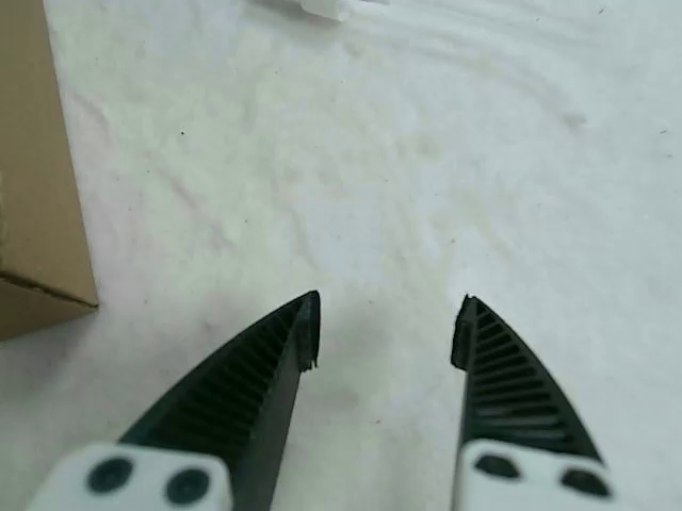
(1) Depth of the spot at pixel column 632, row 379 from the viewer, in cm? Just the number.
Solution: 19.4
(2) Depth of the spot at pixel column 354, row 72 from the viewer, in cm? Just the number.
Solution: 22.9
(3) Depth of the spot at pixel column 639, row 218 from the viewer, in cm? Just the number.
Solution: 21.8
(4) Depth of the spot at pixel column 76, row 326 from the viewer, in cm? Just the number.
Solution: 18.1
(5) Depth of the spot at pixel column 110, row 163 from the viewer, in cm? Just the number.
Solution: 21.0
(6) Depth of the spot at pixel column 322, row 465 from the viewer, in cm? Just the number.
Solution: 17.3
